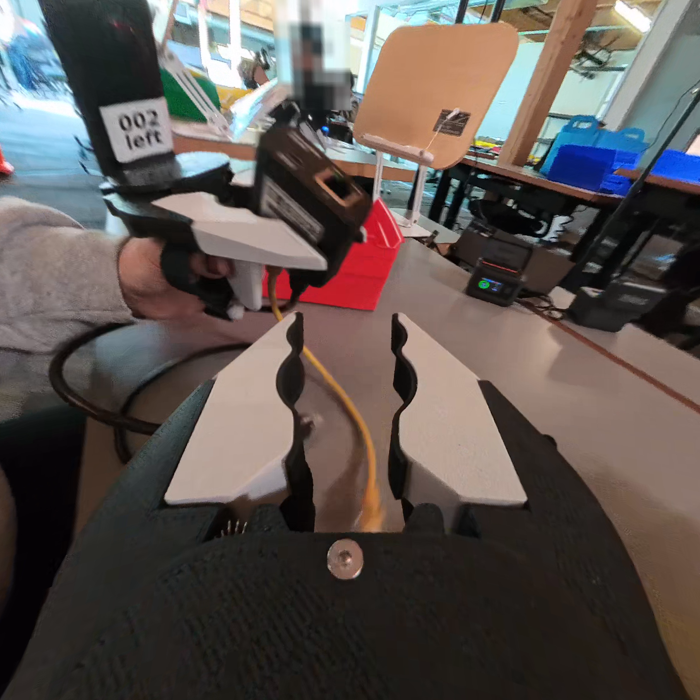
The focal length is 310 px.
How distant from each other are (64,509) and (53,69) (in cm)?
646.6

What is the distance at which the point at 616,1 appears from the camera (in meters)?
2.91

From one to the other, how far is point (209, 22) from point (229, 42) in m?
0.33

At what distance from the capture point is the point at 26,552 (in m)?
0.20

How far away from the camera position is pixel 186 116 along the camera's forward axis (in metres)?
0.89

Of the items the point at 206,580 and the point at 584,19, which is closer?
the point at 206,580

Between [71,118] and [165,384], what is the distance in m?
6.50

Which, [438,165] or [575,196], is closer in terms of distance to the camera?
[438,165]

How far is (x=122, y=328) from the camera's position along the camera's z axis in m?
0.30

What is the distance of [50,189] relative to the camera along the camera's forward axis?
2.31 meters

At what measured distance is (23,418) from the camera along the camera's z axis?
0.30 m

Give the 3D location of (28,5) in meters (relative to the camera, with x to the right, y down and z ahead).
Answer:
(-3.978, -4.279, 3.721)

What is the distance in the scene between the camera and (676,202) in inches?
48.45

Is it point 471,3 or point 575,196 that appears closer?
point 575,196

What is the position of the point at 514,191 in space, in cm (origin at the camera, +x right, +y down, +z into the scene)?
(94.2, -91.2, 176.1)

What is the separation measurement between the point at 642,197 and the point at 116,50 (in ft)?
6.11

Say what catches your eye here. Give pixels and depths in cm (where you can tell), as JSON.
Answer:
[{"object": "switch", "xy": [298, 196], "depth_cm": 12.4}, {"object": "open port", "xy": [332, 184], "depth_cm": 12.3}, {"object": "thick black cable", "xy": [76, 401]}, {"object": "yellow ethernet cord", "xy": [350, 405]}, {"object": "lit screen", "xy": [495, 284], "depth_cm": 49.1}, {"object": "red bin", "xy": [350, 277], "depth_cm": 37.7}]

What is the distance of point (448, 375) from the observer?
0.10 metres
